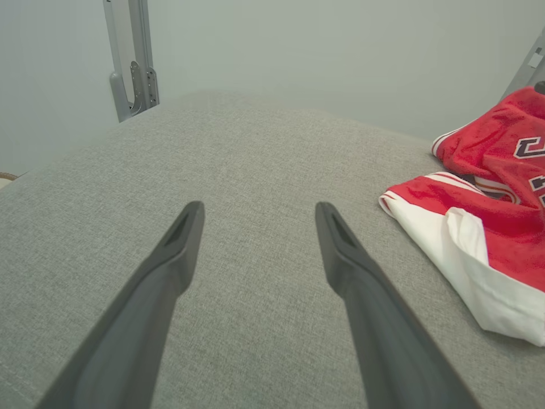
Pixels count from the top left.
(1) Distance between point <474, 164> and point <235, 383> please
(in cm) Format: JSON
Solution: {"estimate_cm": 34.2}
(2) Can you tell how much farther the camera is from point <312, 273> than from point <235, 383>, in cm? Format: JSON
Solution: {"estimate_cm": 5.1}
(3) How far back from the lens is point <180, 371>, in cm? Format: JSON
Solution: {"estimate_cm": 16.5}
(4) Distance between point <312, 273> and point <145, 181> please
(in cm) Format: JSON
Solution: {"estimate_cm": 18.1}
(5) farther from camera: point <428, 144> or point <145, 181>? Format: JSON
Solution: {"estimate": "point <428, 144>"}
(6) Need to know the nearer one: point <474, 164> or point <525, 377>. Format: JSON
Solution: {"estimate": "point <525, 377>"}
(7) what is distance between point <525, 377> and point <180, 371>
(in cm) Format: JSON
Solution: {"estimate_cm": 21.9}
